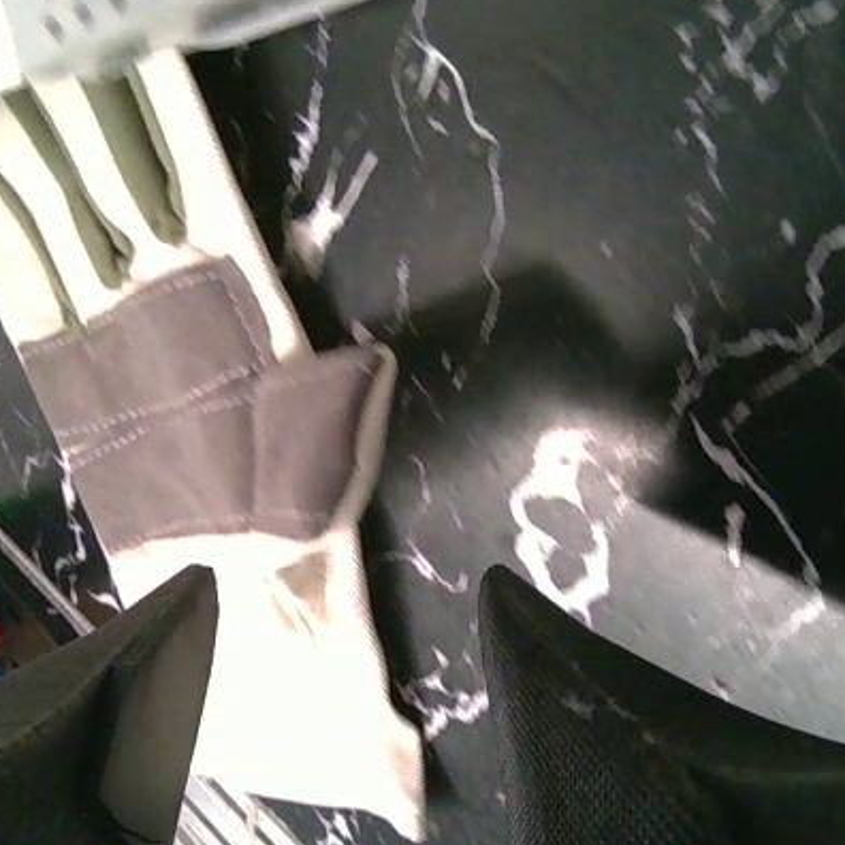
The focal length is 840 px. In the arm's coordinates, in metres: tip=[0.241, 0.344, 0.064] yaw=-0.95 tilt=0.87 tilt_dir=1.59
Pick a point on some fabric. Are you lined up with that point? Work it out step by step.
Fabric: at (220, 444)
Spot straight below the gripper: (505, 501)
Offset right in the picture ≈ -0.084 m
Offset up in the picture ≈ -0.008 m (measured in the arm's xy plane; from this camera angle, the point appears above the landing spot)
Picture right, in the arm's axes = (cos(yaw), sin(yaw)) = (cos(-0.95), sin(-0.95)) = (0.582, -0.813)
Picture up, in the arm's axes = (-sin(yaw), cos(yaw)) = (0.813, 0.582)
Move = offset right * picture right + offset up * picture up = -0.084 * (0.582, -0.813) + (-0.008) * (0.813, 0.582) = (-0.055, 0.064) m
Goal = tip + move = (0.241, 0.344) + (-0.055, 0.064) = (0.186, 0.408) m
Length of the move = sqrt((-0.055)^2 + 0.064^2) = 0.084 m
Lined up (within 0.02 m)? 0.084 >= 0.02, so no
